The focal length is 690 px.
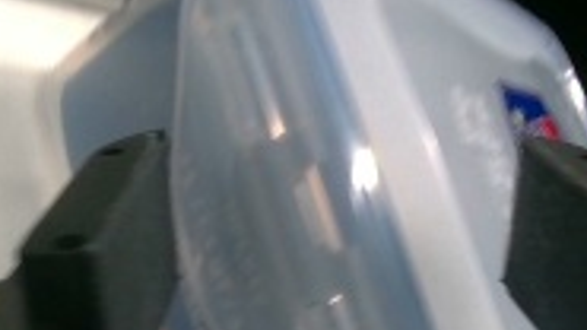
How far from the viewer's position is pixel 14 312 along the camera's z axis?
73 millimetres

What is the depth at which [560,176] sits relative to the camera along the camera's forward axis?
3.88 inches

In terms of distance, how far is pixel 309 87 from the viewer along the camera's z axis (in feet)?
0.379

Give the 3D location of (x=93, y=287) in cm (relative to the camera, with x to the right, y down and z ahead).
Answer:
(-2.3, 1.4, 7.8)

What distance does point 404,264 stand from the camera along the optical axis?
12.3cm

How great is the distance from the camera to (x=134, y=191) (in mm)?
94

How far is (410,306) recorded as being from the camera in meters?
0.124

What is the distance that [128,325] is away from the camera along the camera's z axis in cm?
8.7

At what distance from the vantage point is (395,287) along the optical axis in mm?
123

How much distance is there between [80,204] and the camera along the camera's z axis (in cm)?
9.0

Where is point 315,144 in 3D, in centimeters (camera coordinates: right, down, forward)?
(0.4, -0.3, 11.6)
